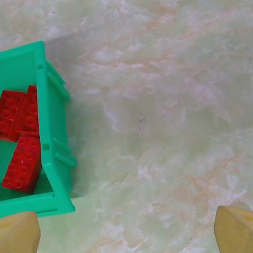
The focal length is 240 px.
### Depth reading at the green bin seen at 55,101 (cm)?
27.5cm

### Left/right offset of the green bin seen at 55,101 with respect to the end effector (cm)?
left by 7.8cm

